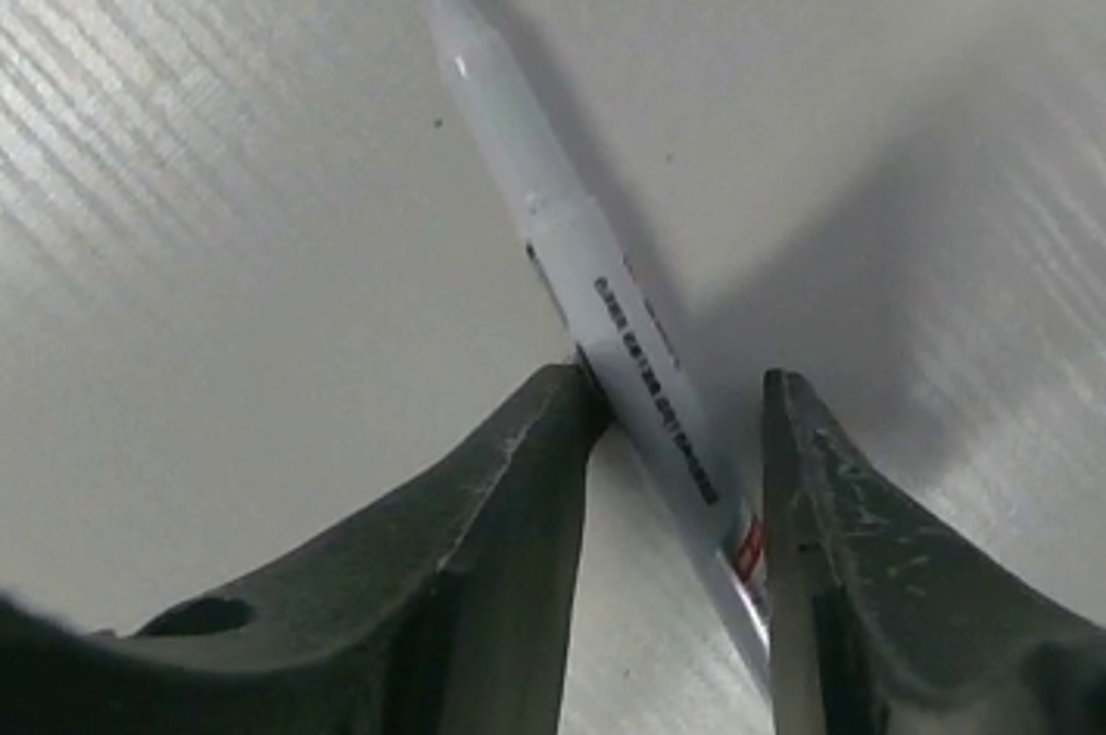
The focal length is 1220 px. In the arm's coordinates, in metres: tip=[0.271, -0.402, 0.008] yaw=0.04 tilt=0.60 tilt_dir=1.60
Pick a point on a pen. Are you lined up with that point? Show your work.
Pen: pixel (577, 253)
Spot straight below the gripper: (732, 401)
Offset right in the picture ≈ -0.018 m
Offset up in the picture ≈ 0.020 m
Picture right, in the arm's axes = (cos(yaw), sin(yaw)) = (cos(0.04), sin(0.04)) = (0.999, 0.040)
Picture up, in the arm's axes = (-sin(yaw), cos(yaw)) = (-0.040, 0.999)
Move = offset right × picture right + offset up × picture up = -0.018 × (0.999, 0.040) + 0.020 × (-0.040, 0.999) = (-0.019, 0.019) m
Goal = tip + move = (0.271, -0.402) + (-0.019, 0.019) = (0.252, -0.383) m
Distance to move = √((-0.019)² + 0.019²) = 0.027 m
Lined up (within 0.02 m)? 0.027 ≥ 0.02, so no
